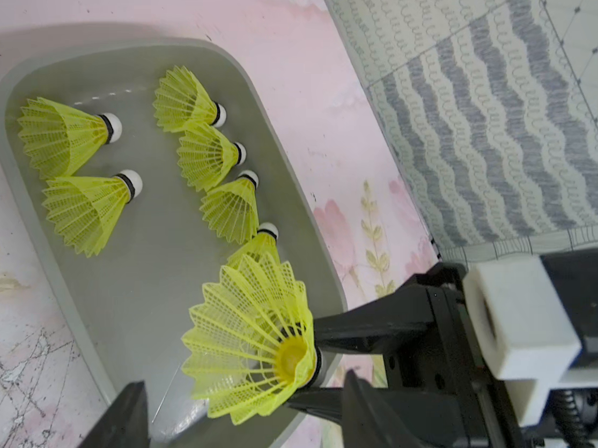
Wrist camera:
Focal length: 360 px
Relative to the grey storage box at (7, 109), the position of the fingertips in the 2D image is lower.
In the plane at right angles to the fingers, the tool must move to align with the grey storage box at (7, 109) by 16.6 cm left and 2.7 cm up.
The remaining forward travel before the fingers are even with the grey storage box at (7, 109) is 18.8 cm.
